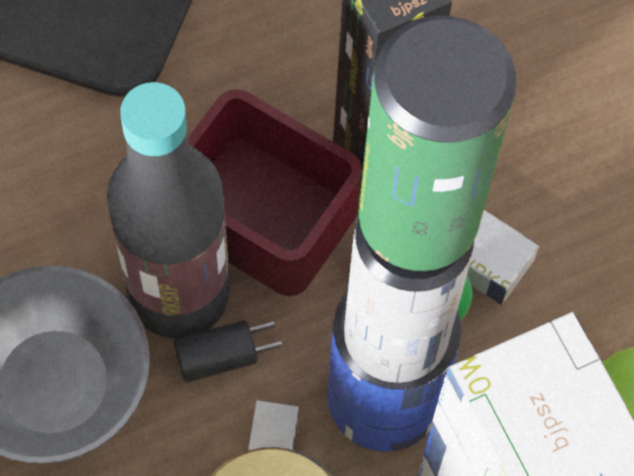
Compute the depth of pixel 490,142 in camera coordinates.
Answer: 64.2 centimeters.
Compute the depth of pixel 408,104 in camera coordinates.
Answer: 62.7 centimeters.
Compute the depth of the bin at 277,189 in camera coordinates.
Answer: 103.9 centimeters.
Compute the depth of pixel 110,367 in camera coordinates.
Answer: 98.9 centimeters.
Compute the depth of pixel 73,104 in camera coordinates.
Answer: 106.2 centimeters.
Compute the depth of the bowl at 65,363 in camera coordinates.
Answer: 99.2 centimeters.
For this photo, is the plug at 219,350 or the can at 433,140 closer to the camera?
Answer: The can.
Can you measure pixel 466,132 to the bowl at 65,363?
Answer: 43.1 centimeters.
